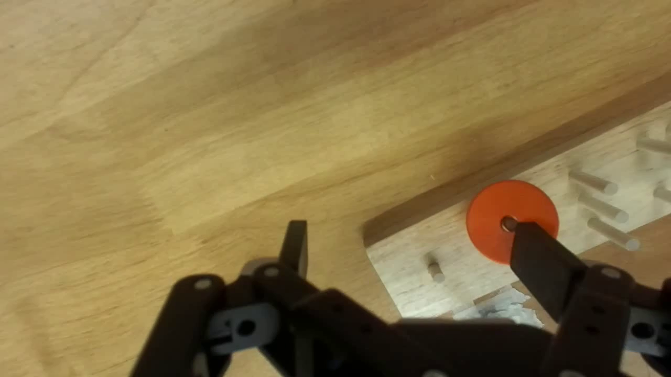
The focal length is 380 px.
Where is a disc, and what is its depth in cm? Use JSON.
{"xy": [509, 199], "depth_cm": 16.6}
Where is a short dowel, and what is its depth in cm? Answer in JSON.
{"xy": [620, 239], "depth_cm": 17.6}
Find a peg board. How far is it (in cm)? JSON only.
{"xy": [606, 156], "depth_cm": 18.4}
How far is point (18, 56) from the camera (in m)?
0.184
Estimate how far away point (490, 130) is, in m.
0.192
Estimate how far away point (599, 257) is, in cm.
21.0
